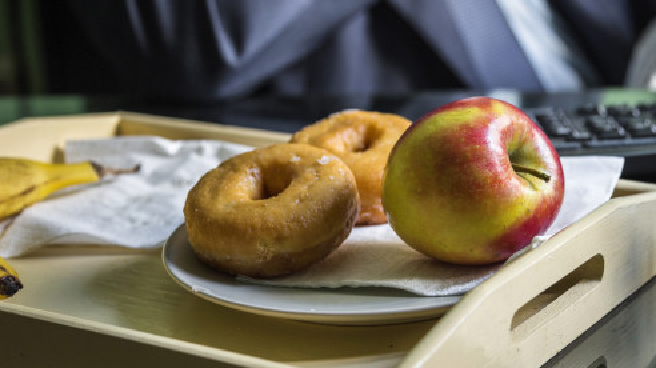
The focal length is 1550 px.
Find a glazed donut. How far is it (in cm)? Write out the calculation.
Pixel: (271, 210)
Opposite edges: (187, 232), (355, 188)
Apparent size = √((355 − 187)² + (232 − 188)²) = 174 px
True size ≈ 7.8 cm
Depth = focal length × true size ÷ apparent size = 1550 × 7.8 ÷ 174 = 69.5 cm
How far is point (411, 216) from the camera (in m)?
0.690
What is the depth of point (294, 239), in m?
0.680
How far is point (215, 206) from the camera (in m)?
0.698
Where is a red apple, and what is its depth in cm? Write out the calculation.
Pixel: (472, 182)
Opposite edges: (383, 204), (559, 160)
Apparent size = √((559 − 383)² + (204 − 160)²) = 181 px
True size ≈ 8.1 cm
Depth = focal length × true size ÷ apparent size = 1550 × 8.1 ÷ 181 = 69.4 cm
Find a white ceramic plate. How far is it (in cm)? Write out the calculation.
Pixel: (296, 298)
Opposite edges: (166, 268), (448, 308)
Apparent size = √((448 − 166)² + (308 − 268)²) = 285 px
True size ≈ 12.2 cm
Depth = focal length × true size ÷ apparent size = 1550 × 12.2 ÷ 285 = 66.4 cm
